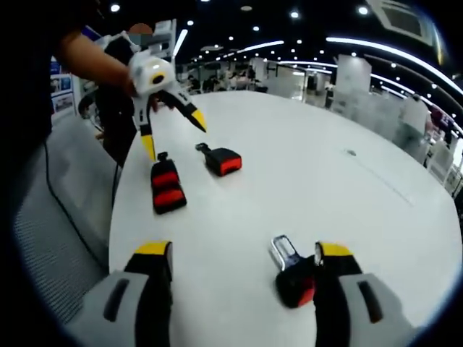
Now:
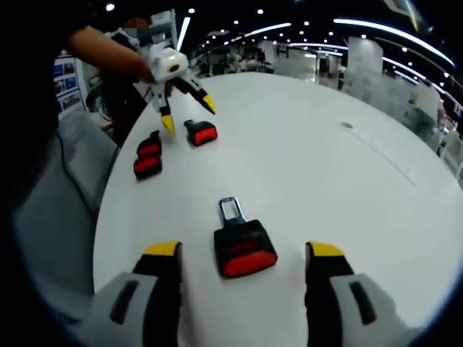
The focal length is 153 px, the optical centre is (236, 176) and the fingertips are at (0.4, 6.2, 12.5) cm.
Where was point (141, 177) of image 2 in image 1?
[161, 211]
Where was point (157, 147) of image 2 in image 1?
[175, 176]
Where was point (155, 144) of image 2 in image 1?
[172, 171]
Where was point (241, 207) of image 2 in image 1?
[293, 245]
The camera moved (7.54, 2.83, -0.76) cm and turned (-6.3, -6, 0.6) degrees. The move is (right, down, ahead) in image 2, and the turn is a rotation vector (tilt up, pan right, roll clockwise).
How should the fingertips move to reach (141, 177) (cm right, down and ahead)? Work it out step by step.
In image 1: (161, 211)
Lens distortion: too large to triangulate
Depth by eye ~ 22.8 cm
Right of the camera ~ -16.5 cm
Down from the camera ~ 0.2 cm
Offset = (right, down, depth) - fingertips = (-16.5, 0.2, 22.8) - (0.4, 6.2, 12.5) = (-16.9, -6.0, 10.3) cm
Between the fingers? no
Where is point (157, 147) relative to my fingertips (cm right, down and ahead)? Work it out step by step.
In image 1: (175, 176)
Lens distortion: too large to triangulate
Depth by eye ~ 26.7 cm
Right of the camera ~ -15.6 cm
Down from the camera ~ -5.6 cm
Offset = (right, down, depth) - fingertips = (-15.6, -5.6, 26.7) - (0.4, 6.2, 12.5) = (-16.0, -11.8, 14.2) cm
Between the fingers? no
